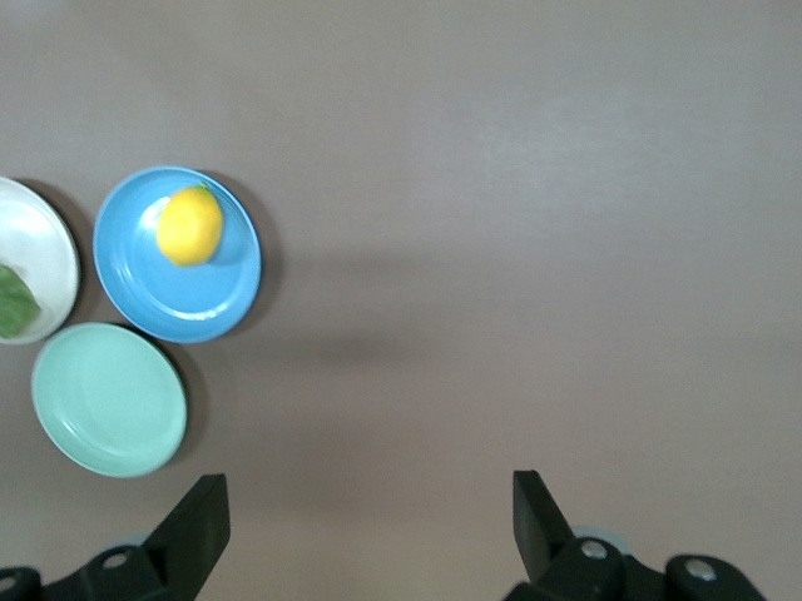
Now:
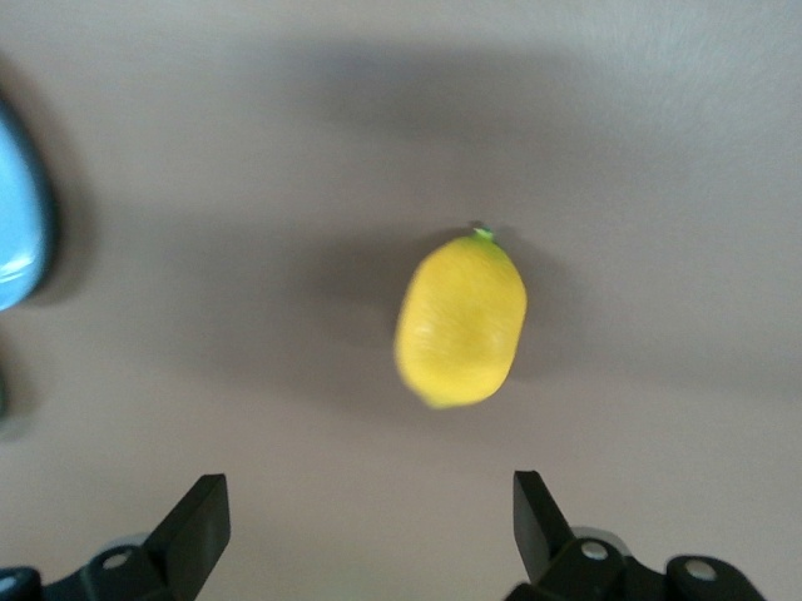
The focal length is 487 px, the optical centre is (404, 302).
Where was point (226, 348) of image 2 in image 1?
[365, 337]
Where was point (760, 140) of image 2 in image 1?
[631, 170]
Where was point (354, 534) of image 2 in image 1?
[456, 465]
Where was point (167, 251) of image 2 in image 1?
[329, 278]
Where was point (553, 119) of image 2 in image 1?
[541, 173]
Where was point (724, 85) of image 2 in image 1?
[610, 150]
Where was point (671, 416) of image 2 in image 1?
[632, 317]
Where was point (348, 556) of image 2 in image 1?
[453, 488]
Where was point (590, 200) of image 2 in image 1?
[565, 208]
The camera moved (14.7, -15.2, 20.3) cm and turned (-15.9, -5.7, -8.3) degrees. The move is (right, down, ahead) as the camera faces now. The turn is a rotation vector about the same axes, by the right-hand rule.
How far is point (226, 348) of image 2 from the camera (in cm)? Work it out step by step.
Match in image 1: (365, 337)
Lens distortion: small
Corrected for the turn = (365, 337) rotated by (15.9, 5.7, 8.3) degrees = (419, 198)
Parallax in x = 419 - 226 = 193 px
Pixels from centre = 419 - 404 = 15 px
Depth = (focal length * move right - pixels from centre * move ahead) / parallax = (487 * 14.7 - 15 * 20.3) / 193 = (7158.9 - 304.5) / 193 = 6854.4 / 193 = 35.5 cm
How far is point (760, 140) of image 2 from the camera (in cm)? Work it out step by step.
Match in image 1: (631, 170)
Lens distortion: small
Corrected for the turn = (631, 170) rotated by (15.9, 5.7, 8.3) degrees = (756, 42)
Parallax in y = 42 - 140 = -98 px
Pixels from centre = 42 - 302 = -260 px
Depth = (focal length * move down - pixels from centre * move ahead) / parallax = (487 * (-15.2) - (-260) * 20.3) / (-98) = (-7402.4 - (-5278)) / (-98) = -2124.4 / (-98) = 21.7 cm
